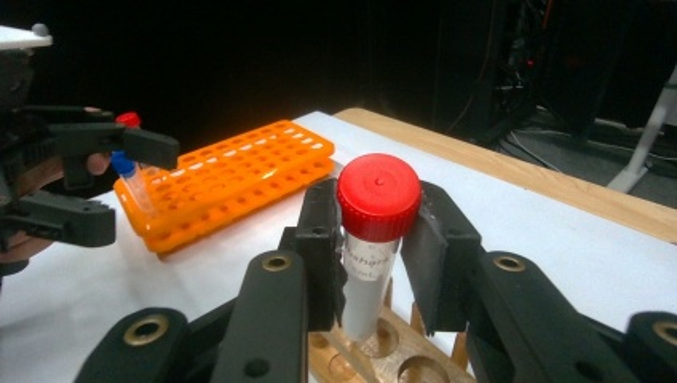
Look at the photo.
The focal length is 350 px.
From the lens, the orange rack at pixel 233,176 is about 39 centimetres away.
